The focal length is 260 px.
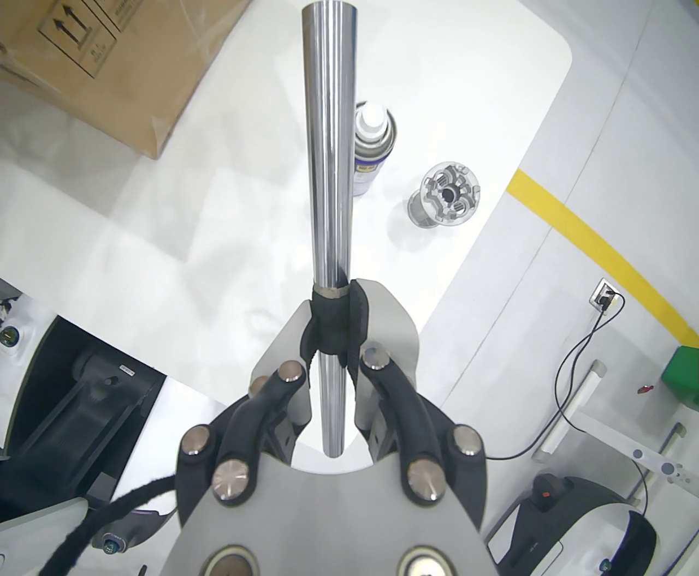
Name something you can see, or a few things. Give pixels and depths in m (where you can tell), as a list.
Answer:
- small spool (445, 197): 0.245 m
- polished metal rod (327, 136)

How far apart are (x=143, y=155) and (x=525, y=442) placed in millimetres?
1436

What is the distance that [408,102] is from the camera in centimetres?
28.9

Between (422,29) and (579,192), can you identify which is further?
(579,192)

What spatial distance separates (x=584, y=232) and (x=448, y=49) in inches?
44.15

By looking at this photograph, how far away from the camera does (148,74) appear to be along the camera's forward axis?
0.676ft

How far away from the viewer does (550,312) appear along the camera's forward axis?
0.99m

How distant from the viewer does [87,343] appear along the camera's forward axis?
0.63m

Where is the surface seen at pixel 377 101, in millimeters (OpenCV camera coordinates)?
(47, -218, 287)

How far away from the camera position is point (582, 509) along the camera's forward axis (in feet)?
2.68

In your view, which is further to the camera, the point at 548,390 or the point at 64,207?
the point at 548,390

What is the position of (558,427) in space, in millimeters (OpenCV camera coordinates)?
(908, 553, 1002)

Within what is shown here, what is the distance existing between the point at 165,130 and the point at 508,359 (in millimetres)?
1192

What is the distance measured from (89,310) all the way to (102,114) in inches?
8.22

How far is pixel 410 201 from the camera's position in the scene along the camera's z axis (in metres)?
0.29

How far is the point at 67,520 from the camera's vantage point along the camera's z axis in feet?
1.45

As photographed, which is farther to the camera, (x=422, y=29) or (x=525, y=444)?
(x=525, y=444)

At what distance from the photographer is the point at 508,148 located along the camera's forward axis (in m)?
0.30
